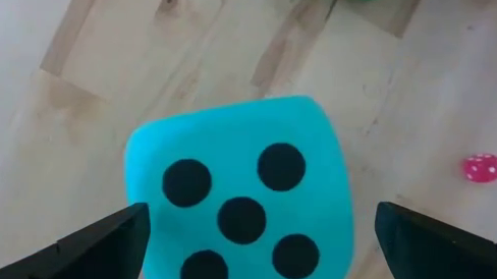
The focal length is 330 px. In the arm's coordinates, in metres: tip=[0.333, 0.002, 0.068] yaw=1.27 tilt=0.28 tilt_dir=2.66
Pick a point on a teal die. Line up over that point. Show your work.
Teal die: pixel (240, 210)
Spot straight below the gripper: (264, 212)
Gap right in the picture: about -0.008 m
Gap up in the picture: about 0.001 m
Picture right, in the arm's axes = (cos(yaw), sin(yaw)) = (cos(1.27), sin(1.27)) = (0.296, 0.955)
Picture up, in the arm's axes = (-sin(yaw), cos(yaw)) = (-0.955, 0.296)
Move = gap right * picture right + gap up * picture up = -0.008 * (0.296, 0.955) + 0.001 * (-0.955, 0.296) = (-0.003, -0.007) m
New position = tip + move = (0.333, 0.002) + (-0.003, -0.007) = (0.330, -0.005) m
Length of the move = sqrt((-0.003)^2 + (-0.007)^2) = 0.008 m
Lined up already (within 0.02 m)? 0.008 < 0.02, so yes
